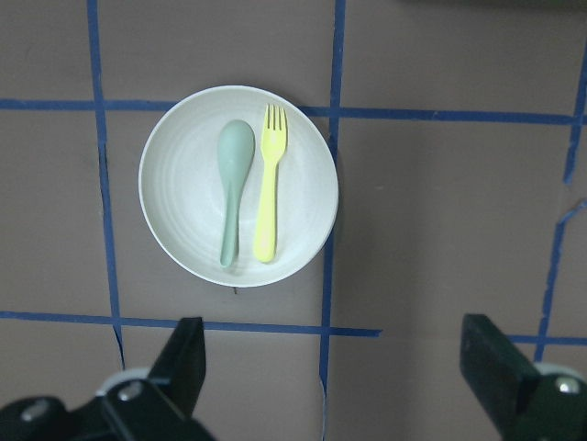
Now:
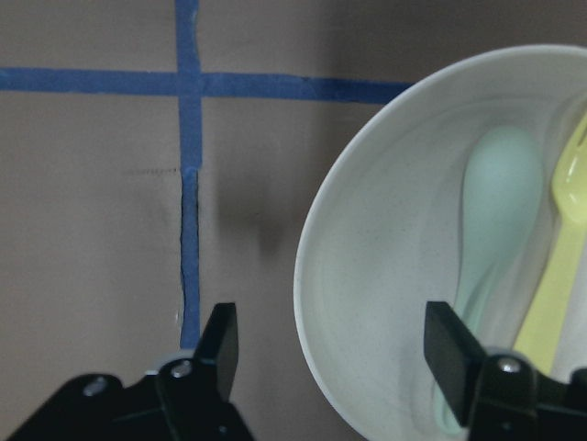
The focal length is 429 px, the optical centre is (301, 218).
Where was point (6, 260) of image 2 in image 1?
[25, 185]
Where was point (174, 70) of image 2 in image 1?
[92, 99]
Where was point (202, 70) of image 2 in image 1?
[104, 99]
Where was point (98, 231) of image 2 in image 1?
[63, 171]
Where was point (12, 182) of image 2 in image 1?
[27, 149]
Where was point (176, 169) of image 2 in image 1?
[96, 143]
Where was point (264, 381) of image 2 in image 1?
[144, 248]
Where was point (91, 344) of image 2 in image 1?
[62, 226]
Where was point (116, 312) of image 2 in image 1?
[73, 211]
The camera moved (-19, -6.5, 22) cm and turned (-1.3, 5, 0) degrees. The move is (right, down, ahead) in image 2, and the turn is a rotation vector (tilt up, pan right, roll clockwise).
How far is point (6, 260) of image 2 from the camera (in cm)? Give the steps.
In image 1: (25, 185)
Lens distortion: small
With the camera's turn undone = (25, 185) rotated by (1.3, -5, 0) degrees = (-32, 173)
Disparity in y = 173 - 260 = -87 px
Pixels from centre = 173 - 218 = -45 px
Depth = (focal length * move down - pixels from centre * move ahead) / disparity = (429 * (-6.5) - (-45) * 22) / (-87) = (-2788.5 - (-990)) / (-87) = -1798.5 / (-87) = 20.7 cm
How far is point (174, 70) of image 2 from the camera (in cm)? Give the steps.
In image 1: (92, 99)
Lens distortion: small
With the camera's turn undone = (92, 99) rotated by (1.3, -5, 0) degrees = (42, 82)
Disparity in x = 42 - 174 = -132 px
Pixels from centre = 42 - 301 = -259 px
Depth = (focal length * move right - pixels from centre * move ahead) / disparity = (429 * (-19) - (-259) * 22) / (-132) = (-8151 - (-5698)) / (-132) = -2453 / (-132) = 18.6 cm
